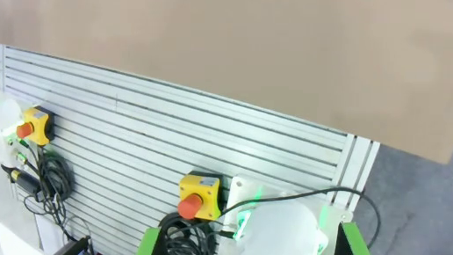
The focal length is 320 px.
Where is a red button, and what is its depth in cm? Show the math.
Position in the image: (190, 205)
Edges: (183, 216), (197, 194)
Size in pixels = √((197 - 183)² + (216 - 194)²) = 26 px
Actual size ≈ 4.9 cm
Distance from the camera = focal length × actual size / size in pixels = 320 × 4.9 / 26 = 60.3 cm
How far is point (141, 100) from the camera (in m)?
0.63
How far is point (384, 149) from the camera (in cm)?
124.4
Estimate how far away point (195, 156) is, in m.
0.64
